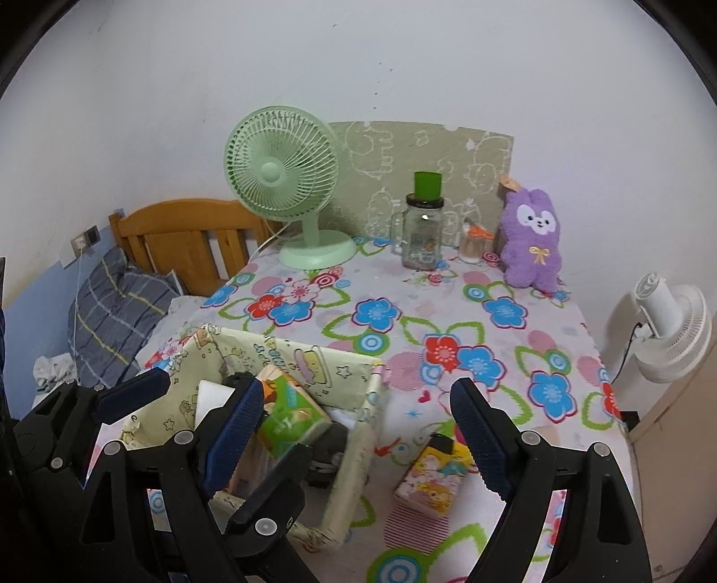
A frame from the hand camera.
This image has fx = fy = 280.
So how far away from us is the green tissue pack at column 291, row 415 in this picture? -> 19.2 centimetres
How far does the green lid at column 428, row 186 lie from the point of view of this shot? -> 43.5 centimetres
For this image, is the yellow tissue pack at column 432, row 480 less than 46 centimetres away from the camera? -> yep
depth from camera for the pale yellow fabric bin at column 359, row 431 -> 17.2 centimetres
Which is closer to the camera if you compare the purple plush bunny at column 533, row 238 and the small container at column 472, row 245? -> the purple plush bunny
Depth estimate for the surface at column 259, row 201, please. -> 43.3 centimetres
